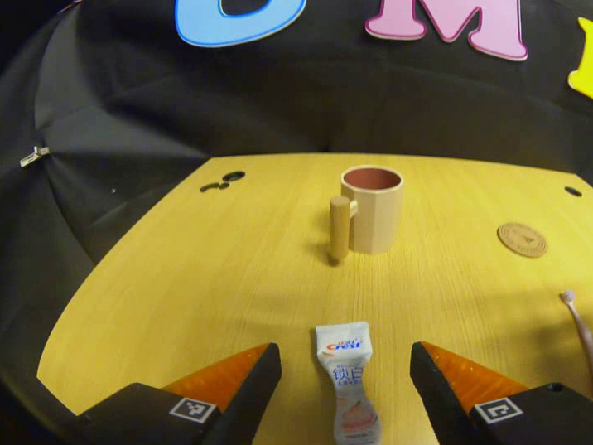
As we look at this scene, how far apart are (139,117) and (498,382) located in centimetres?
80.3

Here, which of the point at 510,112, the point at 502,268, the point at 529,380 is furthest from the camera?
the point at 510,112

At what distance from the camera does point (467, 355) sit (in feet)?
0.599

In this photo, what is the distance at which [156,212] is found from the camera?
0.487 meters

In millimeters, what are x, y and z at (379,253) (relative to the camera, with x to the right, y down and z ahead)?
(106, 45, 326)

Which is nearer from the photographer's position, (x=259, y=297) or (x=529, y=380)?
(x=529, y=380)

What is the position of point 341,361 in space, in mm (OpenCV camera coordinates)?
(33, 132, 191)

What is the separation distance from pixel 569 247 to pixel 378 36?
21.65 inches

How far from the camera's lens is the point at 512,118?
1.322 feet

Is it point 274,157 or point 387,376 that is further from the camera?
point 274,157

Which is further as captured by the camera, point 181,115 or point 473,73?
point 181,115

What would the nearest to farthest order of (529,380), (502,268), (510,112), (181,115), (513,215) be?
(529,380)
(502,268)
(513,215)
(510,112)
(181,115)

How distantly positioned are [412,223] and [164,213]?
45.1cm

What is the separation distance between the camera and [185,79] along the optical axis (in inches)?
19.47

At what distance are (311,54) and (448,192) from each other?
40.9cm

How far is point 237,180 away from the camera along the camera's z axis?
21.97 inches

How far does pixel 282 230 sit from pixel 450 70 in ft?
1.565

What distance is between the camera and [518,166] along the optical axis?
0.503 meters

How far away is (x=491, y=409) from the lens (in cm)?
4.9

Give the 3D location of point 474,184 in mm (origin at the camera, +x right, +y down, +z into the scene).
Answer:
(358, -94, 448)

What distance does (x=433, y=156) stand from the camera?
0.551 m

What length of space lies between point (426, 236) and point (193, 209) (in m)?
0.406

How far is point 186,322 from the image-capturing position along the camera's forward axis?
263mm
